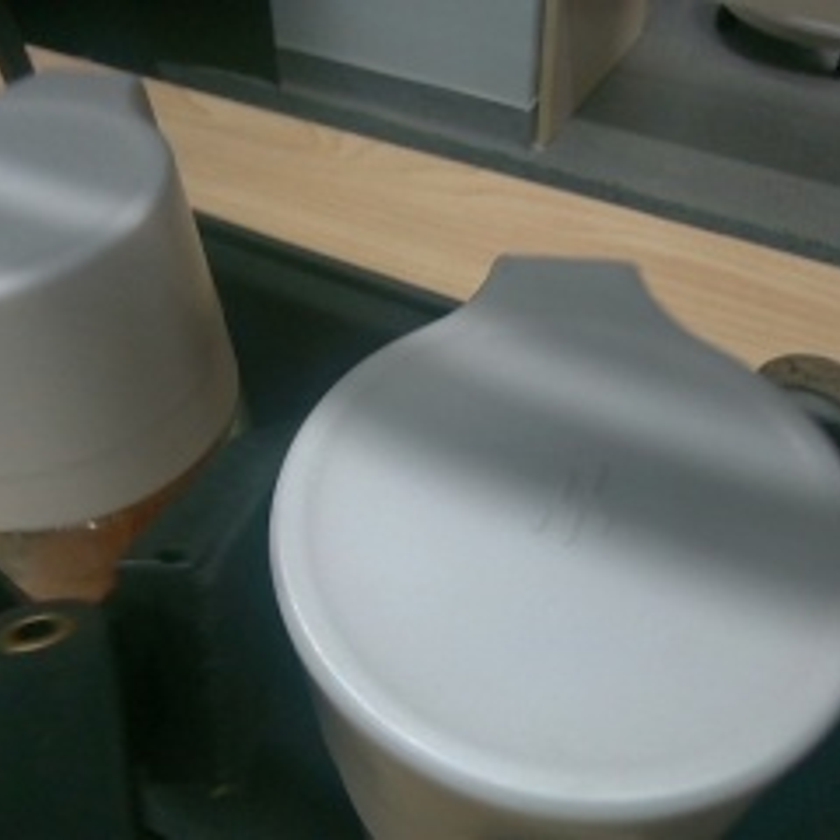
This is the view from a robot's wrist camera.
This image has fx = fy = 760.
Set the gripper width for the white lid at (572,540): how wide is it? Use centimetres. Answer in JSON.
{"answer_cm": 6.1}
